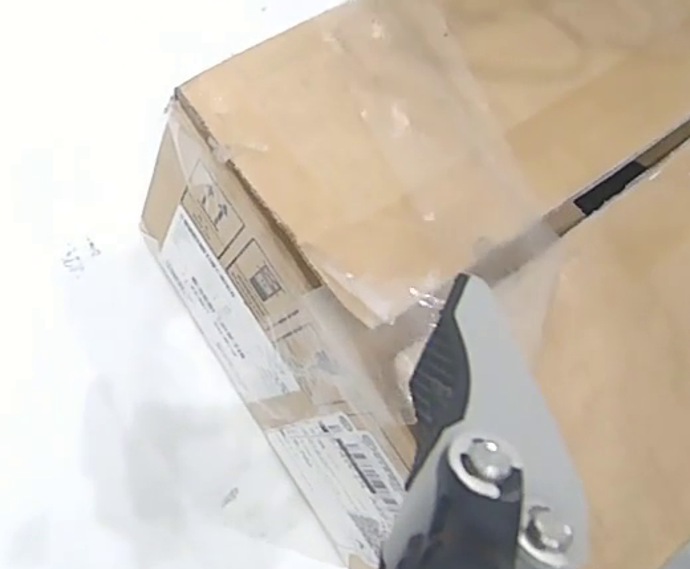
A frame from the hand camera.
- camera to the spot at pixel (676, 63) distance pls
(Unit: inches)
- 12.7 inches
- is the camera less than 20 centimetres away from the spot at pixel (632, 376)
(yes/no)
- no
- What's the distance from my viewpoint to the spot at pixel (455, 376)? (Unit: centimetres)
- 11.5 centimetres
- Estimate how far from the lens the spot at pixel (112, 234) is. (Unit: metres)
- 0.373 metres
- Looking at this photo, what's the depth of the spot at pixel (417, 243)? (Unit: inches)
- 9.5 inches
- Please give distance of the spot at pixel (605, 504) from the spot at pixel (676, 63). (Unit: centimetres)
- 19.2 centimetres
